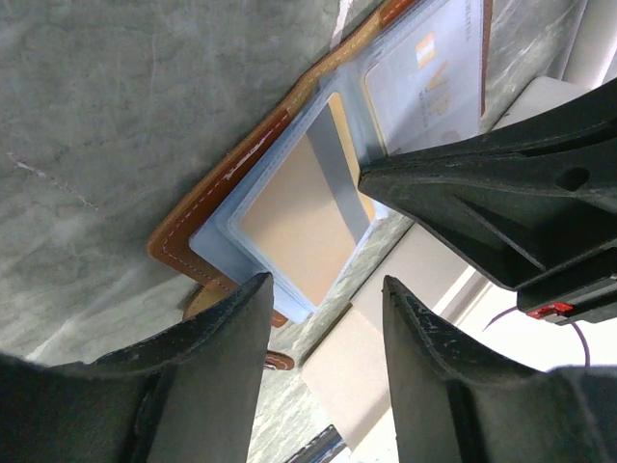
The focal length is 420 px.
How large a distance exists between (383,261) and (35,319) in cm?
18.4

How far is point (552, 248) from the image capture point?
0.489 ft

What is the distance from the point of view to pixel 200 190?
0.419ft

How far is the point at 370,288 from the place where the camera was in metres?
0.256

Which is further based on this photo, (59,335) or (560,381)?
(59,335)

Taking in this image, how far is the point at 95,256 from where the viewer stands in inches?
4.69

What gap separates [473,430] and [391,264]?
7.99 inches

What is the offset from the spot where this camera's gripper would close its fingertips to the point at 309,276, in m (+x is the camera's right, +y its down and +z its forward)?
(-0.006, 0.001, 0.030)

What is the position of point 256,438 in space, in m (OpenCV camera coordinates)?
(-0.036, 0.145, 0.294)

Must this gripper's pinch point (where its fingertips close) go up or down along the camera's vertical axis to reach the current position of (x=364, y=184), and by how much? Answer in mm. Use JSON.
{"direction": "up", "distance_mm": 38}

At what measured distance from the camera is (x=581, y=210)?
0.137 m

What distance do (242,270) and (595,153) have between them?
0.397ft

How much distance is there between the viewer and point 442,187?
153 mm

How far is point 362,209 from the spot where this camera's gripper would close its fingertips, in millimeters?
49

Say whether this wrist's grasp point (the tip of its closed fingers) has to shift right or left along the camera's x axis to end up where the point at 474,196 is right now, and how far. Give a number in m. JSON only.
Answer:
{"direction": "right", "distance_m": 0.056}

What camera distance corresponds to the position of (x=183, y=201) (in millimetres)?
127

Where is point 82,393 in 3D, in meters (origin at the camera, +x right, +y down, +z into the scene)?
(-0.024, 0.017, 0.046)

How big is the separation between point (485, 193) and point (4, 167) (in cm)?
14.0

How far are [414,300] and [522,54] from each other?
0.608 ft

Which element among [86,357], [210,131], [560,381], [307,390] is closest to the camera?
[560,381]

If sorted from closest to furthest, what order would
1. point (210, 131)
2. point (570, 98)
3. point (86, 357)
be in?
point (210, 131) → point (86, 357) → point (570, 98)

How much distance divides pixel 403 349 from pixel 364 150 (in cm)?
9.1

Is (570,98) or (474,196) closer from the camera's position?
(474,196)

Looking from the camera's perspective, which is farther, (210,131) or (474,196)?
(474,196)

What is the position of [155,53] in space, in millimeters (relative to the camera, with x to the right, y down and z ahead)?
(-35, -41, 98)

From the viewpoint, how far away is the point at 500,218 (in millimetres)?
154

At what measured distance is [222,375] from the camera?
90 millimetres
